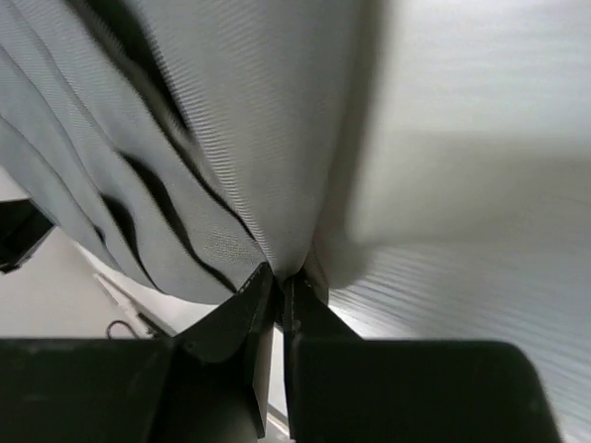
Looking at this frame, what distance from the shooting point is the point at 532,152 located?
2.86 inches

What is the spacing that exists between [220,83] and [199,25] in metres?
0.018

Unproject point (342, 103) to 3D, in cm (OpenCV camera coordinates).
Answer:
(1.3, -3.1, 10.4)

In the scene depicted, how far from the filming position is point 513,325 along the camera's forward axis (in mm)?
105

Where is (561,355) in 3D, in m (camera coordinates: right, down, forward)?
(0.069, 0.035, 0.098)

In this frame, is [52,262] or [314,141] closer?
[314,141]

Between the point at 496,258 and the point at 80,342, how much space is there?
9.2 centimetres

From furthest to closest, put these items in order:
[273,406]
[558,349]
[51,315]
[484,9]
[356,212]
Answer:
1. [51,315]
2. [273,406]
3. [356,212]
4. [558,349]
5. [484,9]

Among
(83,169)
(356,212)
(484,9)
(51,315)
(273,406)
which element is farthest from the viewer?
(51,315)

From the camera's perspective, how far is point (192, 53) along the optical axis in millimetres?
128

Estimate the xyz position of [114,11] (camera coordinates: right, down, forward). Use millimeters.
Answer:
(-70, -81, 152)

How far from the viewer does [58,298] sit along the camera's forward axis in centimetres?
83.0

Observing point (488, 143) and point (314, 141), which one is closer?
point (488, 143)

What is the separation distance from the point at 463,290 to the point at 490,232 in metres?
0.027

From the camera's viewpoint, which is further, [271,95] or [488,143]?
[271,95]

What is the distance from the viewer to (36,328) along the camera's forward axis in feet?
2.618

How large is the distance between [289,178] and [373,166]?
0.113ft

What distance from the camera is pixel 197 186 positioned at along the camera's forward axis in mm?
185

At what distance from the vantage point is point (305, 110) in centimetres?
11.2

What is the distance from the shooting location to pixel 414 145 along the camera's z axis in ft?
0.299

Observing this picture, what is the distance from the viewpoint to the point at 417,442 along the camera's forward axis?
0.091 feet

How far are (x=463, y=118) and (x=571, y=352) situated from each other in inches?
2.62

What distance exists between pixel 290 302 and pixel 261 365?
0.017 m
